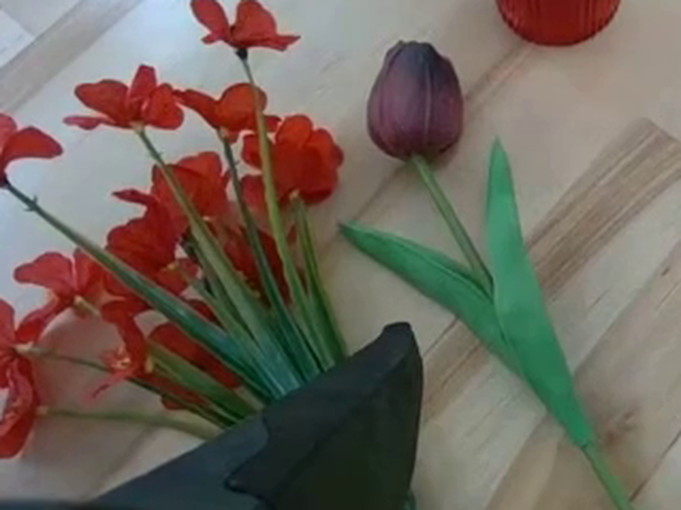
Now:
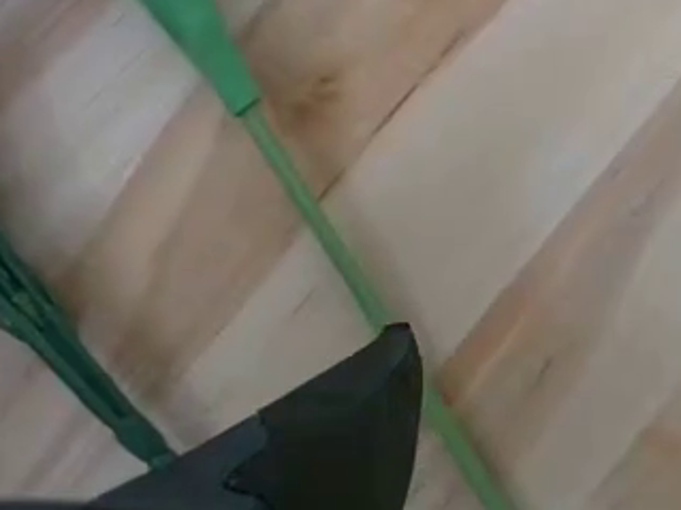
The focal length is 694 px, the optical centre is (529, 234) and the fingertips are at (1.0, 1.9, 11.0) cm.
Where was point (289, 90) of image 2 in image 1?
[603, 423]
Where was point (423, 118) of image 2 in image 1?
out of view
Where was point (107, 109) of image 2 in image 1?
[483, 438]
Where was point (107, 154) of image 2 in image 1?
[483, 469]
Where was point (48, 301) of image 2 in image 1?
out of view
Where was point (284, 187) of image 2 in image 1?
[608, 494]
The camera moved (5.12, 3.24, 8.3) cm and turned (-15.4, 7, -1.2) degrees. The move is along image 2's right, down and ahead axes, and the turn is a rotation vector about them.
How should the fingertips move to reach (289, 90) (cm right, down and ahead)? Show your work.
In image 1: (603, 423)
Lens distortion: small
Corrected for the turn = (603, 423) rotated by (15.4, -7, 1.2) degrees = (514, 232)
Parallax in x = 514 − 289 = 225 px
Pixels from centre = 514 − 529 = -15 px
Depth = (focal length × move right − pixels from centre × move ahead) / parallax = (694 × 5.12 − (-15) × 8.3) / 225 = (3553.28 − (-124.5)) / 225 = 3677.78 / 225 = 16.3 cm
Right of the camera = (x − centre x) × depth / focal length = (289 − 529) × 16.3 / 694 = -5.6 cm
Down from the camera = (y − centre y) × depth / focal length = (90 − 234) × 16.3 / 694 = -3.4 cm
From the fingertips = (right, down, depth) − fingertips = (-5.6, -3.4, 16.3) − (1.0, 1.9, 11.0) = (-6.6, -5.3, 5.3) cm
Would the fingertips close on that exact spot? no
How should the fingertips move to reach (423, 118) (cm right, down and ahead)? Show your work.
In image 1: out of view, so can't triangulate
Depth ≈ 16.3 cm
Right of the camera = (x − centre x) × depth / focal length = (423 − 529) × 16.3 / 694 = -2.5 cm
Down from the camera = (y − centre y) × depth / focal length = (118 − 234) × 16.3 / 694 = -2.7 cm
From the fingertips = (right, down, depth) − fingertips = (-2.5, -2.7, 16.3) − (1.0, 1.9, 11.0) = (-3.5, -4.6, 5.3) cm
Would the fingertips close on that exact spot? no
